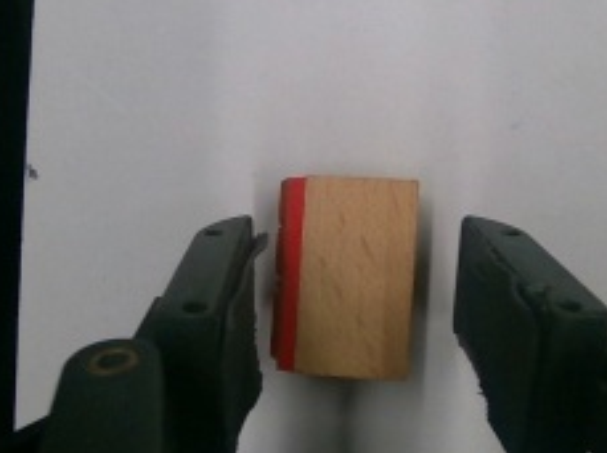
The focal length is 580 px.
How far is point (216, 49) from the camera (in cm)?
12.2
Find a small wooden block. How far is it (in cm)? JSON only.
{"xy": [348, 276], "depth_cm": 10.2}
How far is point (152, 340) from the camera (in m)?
0.067
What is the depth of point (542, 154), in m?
0.115
